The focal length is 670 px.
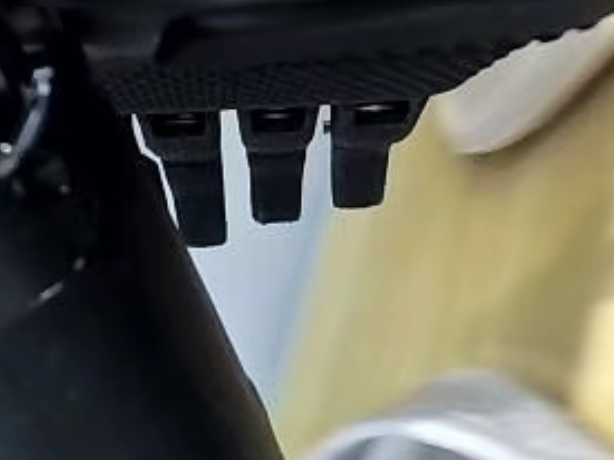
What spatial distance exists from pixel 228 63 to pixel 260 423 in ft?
0.172

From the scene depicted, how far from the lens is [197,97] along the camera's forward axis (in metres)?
0.072

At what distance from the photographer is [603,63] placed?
0.250 m

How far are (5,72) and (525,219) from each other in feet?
0.839

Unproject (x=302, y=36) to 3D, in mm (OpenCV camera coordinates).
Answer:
(-1, -17, 61)

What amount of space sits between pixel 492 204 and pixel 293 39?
26.3 centimetres

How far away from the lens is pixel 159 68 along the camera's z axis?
0.065 m

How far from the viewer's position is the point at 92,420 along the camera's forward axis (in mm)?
73

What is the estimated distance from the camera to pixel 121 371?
0.073 m

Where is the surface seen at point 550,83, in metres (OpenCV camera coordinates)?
(0.087, -0.053, 0.267)

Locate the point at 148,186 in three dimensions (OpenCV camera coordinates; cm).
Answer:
(-1.8, -0.5, 7.7)

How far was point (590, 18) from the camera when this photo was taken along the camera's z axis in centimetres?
6.6

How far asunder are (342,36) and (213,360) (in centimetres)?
4.3

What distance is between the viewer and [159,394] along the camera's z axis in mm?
77

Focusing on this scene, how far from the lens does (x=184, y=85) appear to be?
7.0 cm

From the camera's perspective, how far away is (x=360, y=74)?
71 millimetres
